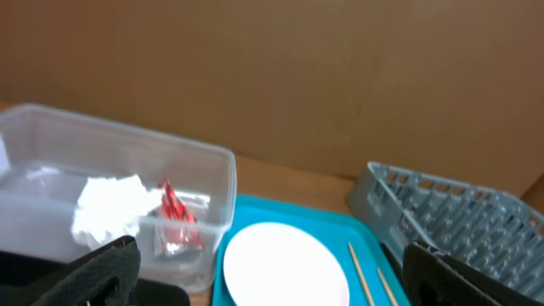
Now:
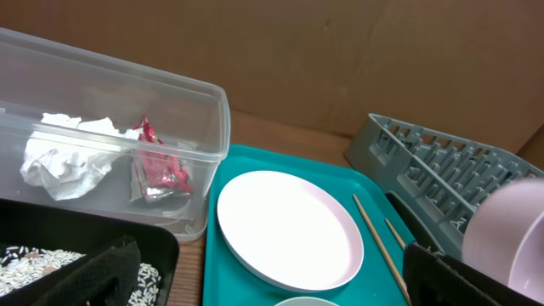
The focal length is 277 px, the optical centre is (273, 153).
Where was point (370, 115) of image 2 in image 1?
[369, 164]
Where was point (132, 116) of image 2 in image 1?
[156, 170]
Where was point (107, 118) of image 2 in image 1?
[136, 175]
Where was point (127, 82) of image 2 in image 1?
[154, 147]
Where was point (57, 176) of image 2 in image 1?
[99, 241]
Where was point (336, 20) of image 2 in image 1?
[337, 80]
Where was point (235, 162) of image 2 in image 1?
[241, 213]
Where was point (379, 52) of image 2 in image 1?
[378, 105]
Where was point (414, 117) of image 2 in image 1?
[415, 161]
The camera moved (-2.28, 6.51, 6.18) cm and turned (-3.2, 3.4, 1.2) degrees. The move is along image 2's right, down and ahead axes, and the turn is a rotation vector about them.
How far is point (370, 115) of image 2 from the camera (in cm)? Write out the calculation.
In image 1: (369, 164)
Lens distortion: small
Corrected for the turn = (369, 164) rotated by (3.2, -3.4, -1.2) degrees = (351, 147)
Disparity in y = 147 - 115 = 32 px
Pixels from centre = 147 - 153 = -6 px
Depth = (focal length × move down - pixels from centre × move ahead) / disparity = (277 × 6.51 - (-6) × 6.18) / 32 = (1803.27 - (-37.08)) / 32 = 1840.35 / 32 = 57.5 cm
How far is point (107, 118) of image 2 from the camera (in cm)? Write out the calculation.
In image 1: (136, 175)
Lens distortion: small
Corrected for the turn = (136, 175) rotated by (3.2, -3.4, -1.2) degrees = (116, 163)
Disparity in y = 163 - 118 = 45 px
Pixels from centre = 163 - 153 = 10 px
Depth = (focal length × move down - pixels from centre × move ahead) / disparity = (277 × 6.51 - 10 × 6.18) / 45 = (1803.27 - 61.8) / 45 = 1741.47 / 45 = 38.7 cm
